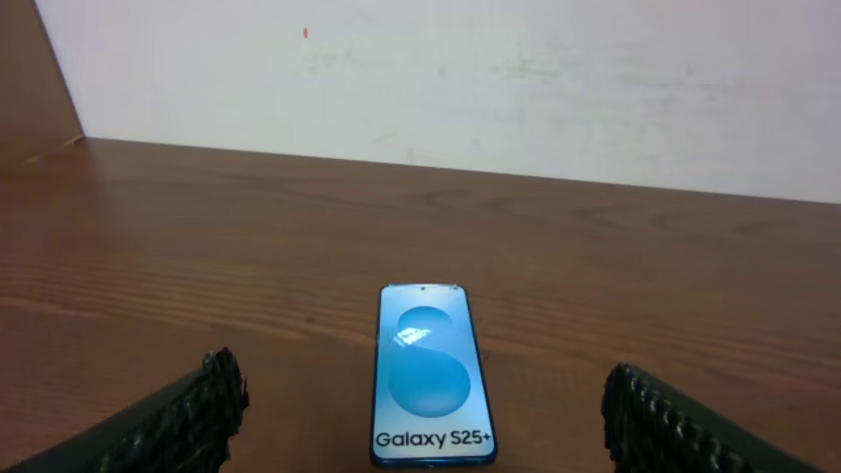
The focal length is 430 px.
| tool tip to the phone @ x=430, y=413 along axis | 11.9 cm |
